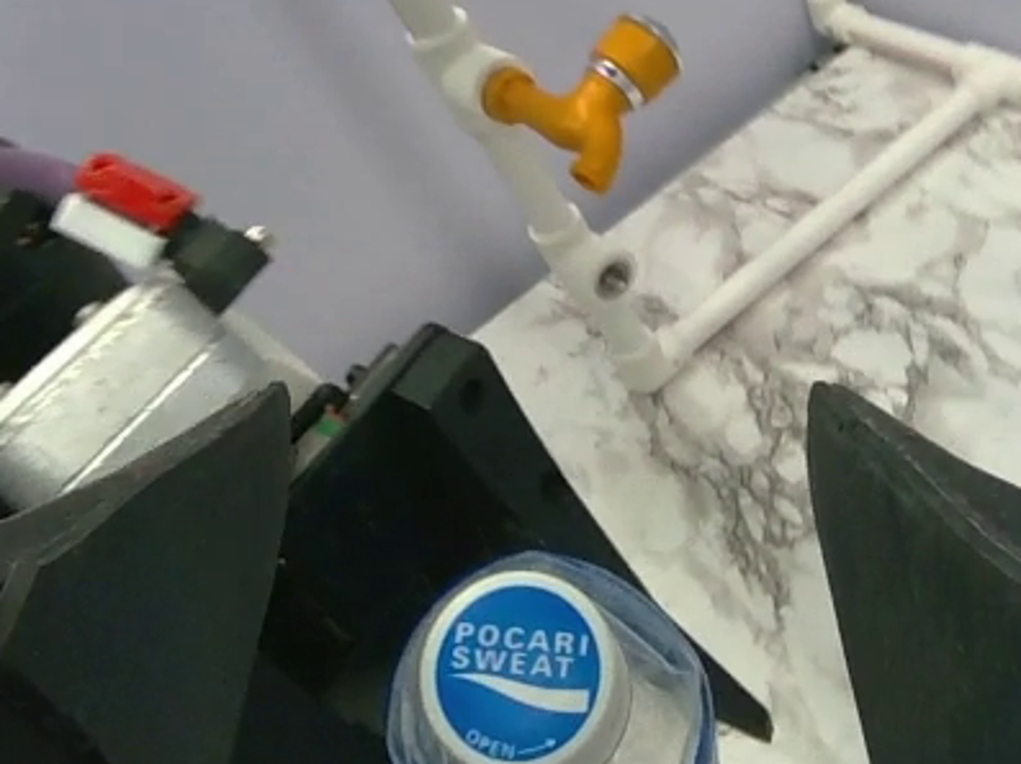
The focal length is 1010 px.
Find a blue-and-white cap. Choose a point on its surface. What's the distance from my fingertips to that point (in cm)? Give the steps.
Where the fingertips would meet: at (544, 412), depth: about 14.9 cm
Blue-and-white cap: at (528, 698), depth: about 14.8 cm
Ahead = object depth - fingertip depth = 14.8 - 14.9 = -0.1 cm
Right of the fingertips: about -0.2 cm
Down from the fingertips: about 4.2 cm
Distance = sqrt(ahead^2 + right^2 + down^2) = sqrt((-0.1)^2 + (-0.2)^2 + 4.2^2) = 4.2 cm
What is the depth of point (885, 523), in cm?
10.7
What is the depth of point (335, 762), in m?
0.201
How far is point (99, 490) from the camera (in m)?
0.105
